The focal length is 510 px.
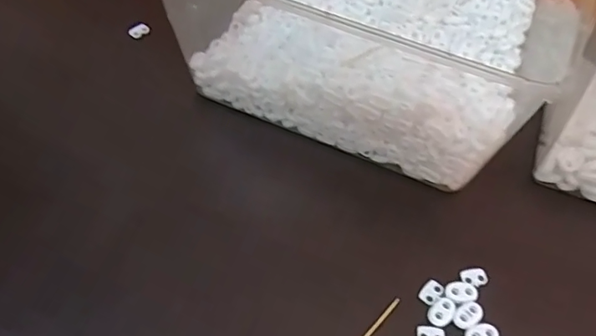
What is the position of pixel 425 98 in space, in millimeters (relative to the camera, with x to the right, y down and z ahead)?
(89, -48, 358)

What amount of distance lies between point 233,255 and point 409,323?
135mm

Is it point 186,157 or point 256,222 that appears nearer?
point 256,222

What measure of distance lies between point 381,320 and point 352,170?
0.420 feet

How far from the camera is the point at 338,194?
408 millimetres

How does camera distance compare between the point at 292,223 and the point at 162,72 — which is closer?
the point at 292,223

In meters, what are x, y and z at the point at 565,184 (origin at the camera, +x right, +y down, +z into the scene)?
(0.219, 0.014, 0.416)

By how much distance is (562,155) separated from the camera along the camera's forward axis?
16.04 inches

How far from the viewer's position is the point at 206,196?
40.4 centimetres

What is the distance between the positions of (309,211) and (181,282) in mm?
111

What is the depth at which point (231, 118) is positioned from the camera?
460mm

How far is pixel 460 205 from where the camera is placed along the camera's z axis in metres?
0.408

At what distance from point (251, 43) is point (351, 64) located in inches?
4.66

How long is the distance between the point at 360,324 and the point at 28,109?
34.8 centimetres

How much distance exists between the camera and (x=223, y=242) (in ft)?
1.247

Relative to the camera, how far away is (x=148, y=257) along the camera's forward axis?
36.3cm

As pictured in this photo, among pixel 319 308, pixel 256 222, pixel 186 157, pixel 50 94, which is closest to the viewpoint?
pixel 319 308

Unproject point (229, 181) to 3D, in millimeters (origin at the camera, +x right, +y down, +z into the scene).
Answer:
(-56, 12, 414)

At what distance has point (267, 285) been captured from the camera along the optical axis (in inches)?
14.27

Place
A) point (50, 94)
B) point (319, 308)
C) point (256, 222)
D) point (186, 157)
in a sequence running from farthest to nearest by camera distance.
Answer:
point (50, 94), point (186, 157), point (256, 222), point (319, 308)

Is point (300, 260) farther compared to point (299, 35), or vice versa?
point (299, 35)

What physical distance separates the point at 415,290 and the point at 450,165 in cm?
10.1

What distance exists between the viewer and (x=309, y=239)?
0.385 m
